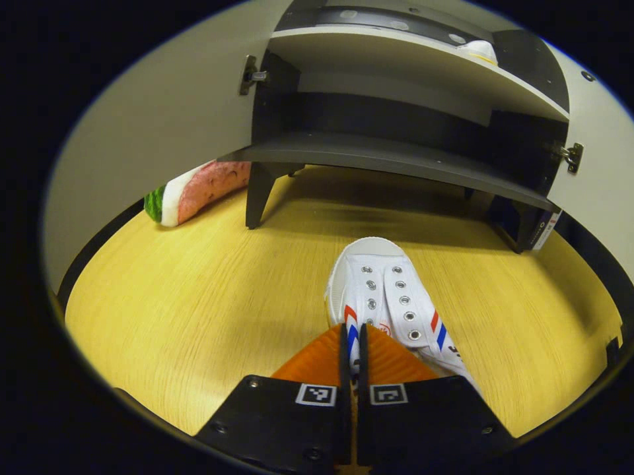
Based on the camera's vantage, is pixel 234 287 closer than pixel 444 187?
Yes

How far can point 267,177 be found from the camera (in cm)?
26.0

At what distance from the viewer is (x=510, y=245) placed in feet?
0.869

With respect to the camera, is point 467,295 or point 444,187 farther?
point 444,187

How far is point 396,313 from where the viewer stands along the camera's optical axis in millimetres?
138

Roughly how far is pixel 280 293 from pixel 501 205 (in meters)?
0.442

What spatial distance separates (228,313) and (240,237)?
13.0 centimetres

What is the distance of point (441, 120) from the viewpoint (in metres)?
0.348

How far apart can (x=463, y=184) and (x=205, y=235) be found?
0.353 meters

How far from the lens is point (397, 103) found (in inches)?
13.65

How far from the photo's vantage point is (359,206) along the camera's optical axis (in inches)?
14.13

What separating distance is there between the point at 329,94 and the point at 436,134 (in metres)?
0.267

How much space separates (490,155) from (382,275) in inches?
18.24

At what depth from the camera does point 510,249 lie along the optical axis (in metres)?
0.257

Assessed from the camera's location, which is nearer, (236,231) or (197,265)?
(197,265)

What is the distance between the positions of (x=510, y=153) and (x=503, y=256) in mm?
256

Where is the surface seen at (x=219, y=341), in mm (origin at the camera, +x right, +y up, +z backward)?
(-93, -104, -155)

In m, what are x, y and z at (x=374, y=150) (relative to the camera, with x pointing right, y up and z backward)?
(0.067, 0.124, -0.236)

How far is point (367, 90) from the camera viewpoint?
339 millimetres

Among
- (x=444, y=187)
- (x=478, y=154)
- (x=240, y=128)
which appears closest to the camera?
(x=240, y=128)

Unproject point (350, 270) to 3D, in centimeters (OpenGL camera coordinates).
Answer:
(2.8, -3.2, -17.7)

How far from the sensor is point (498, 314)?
159 millimetres

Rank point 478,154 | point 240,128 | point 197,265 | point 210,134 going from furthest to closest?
point 478,154 → point 197,265 → point 240,128 → point 210,134
